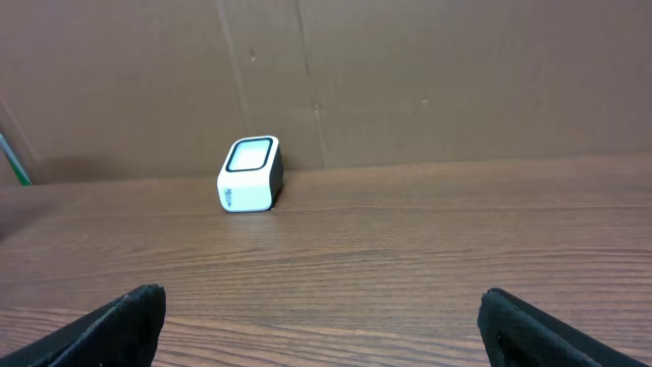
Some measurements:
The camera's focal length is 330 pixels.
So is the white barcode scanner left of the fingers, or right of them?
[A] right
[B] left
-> [B]
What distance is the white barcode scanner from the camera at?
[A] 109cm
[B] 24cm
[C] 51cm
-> [C]
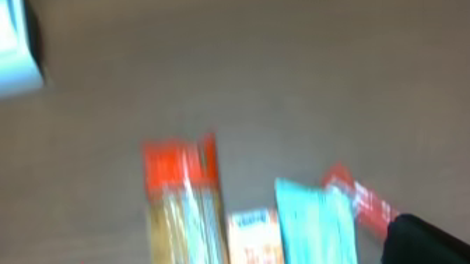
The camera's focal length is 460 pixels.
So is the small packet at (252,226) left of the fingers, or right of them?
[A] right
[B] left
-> [A]
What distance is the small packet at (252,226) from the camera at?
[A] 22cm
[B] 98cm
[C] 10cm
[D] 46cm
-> [D]
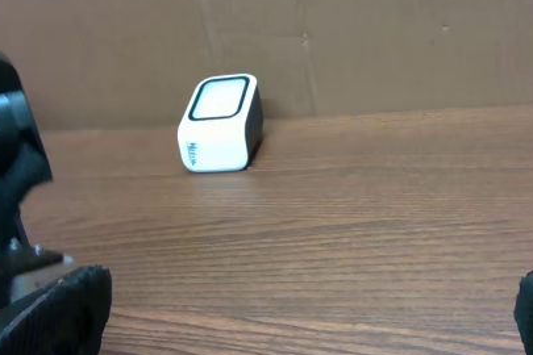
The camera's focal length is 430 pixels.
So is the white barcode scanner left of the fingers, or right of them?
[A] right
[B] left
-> [B]
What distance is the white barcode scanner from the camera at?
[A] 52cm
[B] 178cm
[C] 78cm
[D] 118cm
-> [A]
